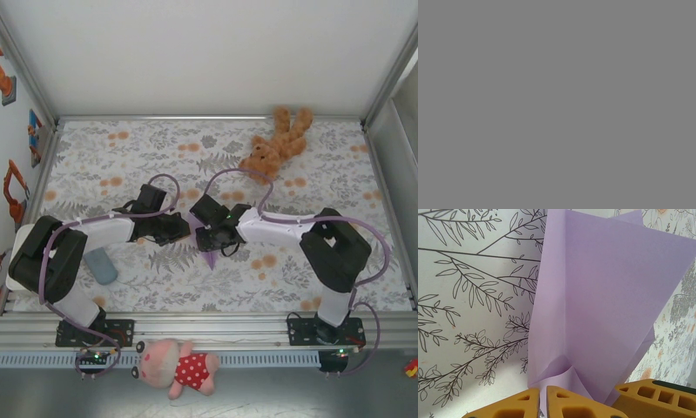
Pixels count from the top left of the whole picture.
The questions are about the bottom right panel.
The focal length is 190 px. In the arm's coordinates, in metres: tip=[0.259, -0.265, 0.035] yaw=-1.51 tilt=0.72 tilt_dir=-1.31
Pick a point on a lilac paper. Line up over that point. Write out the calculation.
Lilac paper: at (594, 296)
Where the gripper would land: (513, 373)
Error right in the image ≈ 0.042 m
Error up in the image ≈ 0.044 m
Image right, in the arm's axes = (cos(yaw), sin(yaw)) = (cos(-1.51), sin(-1.51)) = (0.061, -0.998)
Image up, in the arm's axes = (-sin(yaw), cos(yaw)) = (0.998, 0.061)
Move = error right × image right + error up × image up = 0.042 × (0.061, -0.998) + 0.044 × (0.998, 0.061) = (0.046, -0.039) m
Goal = tip + move = (0.259, -0.265) + (0.046, -0.039) = (0.305, -0.304) m
Length of the move = √(0.046² + (-0.039)²) = 0.060 m
Lined up to begin with (within 0.02 m)? 0.060 ≥ 0.02, so no
